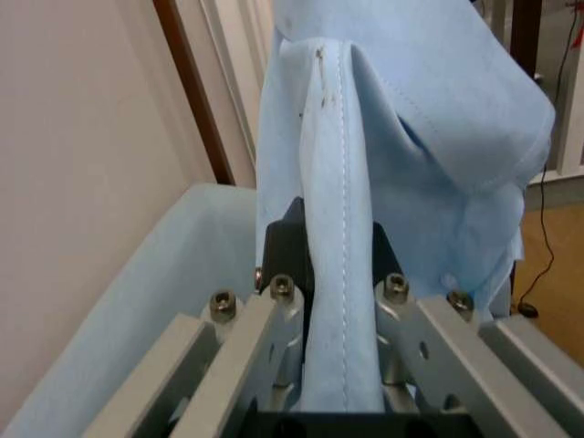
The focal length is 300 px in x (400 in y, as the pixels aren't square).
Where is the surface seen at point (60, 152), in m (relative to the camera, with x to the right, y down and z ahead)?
(-0.404, -0.090, 0.515)

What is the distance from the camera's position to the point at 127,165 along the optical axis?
0.649 metres

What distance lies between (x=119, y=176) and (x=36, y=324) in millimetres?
258

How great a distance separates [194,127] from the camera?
893 mm

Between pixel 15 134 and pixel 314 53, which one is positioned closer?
pixel 314 53

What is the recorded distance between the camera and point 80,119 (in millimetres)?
556

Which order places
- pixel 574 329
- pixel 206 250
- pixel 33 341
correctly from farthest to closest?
pixel 574 329 → pixel 206 250 → pixel 33 341

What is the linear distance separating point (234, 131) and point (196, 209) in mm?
518

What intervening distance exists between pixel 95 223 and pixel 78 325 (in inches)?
5.68

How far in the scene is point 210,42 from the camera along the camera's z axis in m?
1.021

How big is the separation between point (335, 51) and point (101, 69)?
2.165 feet

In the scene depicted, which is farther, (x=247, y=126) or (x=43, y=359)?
(x=247, y=126)

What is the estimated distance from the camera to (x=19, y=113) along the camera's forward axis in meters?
0.462

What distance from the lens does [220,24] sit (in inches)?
39.84

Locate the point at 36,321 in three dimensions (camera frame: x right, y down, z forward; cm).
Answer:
(-40.0, 11.9, 46.0)

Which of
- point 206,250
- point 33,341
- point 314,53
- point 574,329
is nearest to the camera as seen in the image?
point 314,53

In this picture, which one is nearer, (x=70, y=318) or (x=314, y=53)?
(x=314, y=53)

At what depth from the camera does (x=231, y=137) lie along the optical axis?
43.89 inches

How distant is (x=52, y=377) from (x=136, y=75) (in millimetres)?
506

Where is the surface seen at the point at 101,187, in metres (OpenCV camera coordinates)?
(-0.376, -0.050, 0.585)

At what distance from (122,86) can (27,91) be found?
0.646 ft

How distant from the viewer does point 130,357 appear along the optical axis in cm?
47.8

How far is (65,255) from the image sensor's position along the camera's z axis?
1.672 ft
